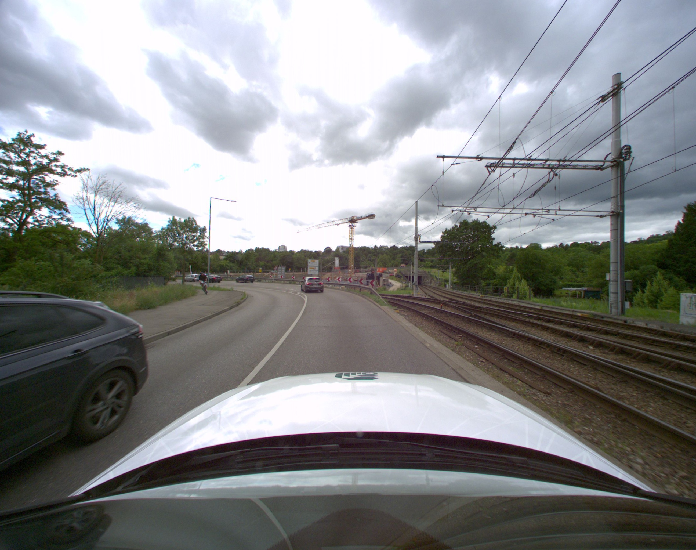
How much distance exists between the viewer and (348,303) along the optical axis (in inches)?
647

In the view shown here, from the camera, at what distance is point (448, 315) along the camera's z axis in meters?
12.4

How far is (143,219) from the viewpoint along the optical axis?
907 inches

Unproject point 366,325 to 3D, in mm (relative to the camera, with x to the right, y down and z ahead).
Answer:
(466, 1718, 8791)

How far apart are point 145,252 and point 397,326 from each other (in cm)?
2746

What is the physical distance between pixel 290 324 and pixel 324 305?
6065mm

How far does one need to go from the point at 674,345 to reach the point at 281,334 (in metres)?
9.91

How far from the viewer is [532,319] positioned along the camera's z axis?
38.1 ft

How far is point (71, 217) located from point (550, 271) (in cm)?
8992

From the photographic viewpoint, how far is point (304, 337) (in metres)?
7.02

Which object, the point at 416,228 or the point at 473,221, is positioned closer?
the point at 416,228

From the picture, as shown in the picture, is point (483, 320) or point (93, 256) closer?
point (483, 320)

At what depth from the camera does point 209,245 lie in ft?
105

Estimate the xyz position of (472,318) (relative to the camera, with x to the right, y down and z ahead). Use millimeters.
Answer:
(5315, 1976, 11514)

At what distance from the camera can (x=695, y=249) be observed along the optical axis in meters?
45.7

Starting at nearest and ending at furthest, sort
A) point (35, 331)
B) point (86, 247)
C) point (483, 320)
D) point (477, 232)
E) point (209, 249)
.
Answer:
point (35, 331), point (483, 320), point (86, 247), point (209, 249), point (477, 232)

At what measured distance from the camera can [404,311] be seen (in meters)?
13.9

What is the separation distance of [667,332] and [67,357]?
13391 mm

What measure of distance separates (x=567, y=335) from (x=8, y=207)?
31.5 meters

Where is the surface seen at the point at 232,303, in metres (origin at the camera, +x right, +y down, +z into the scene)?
(-7.12, 1.77, 15.43)

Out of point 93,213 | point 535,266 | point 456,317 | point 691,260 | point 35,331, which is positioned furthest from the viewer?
point 535,266

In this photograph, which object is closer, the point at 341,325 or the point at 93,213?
the point at 341,325

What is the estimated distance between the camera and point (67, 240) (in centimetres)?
2165
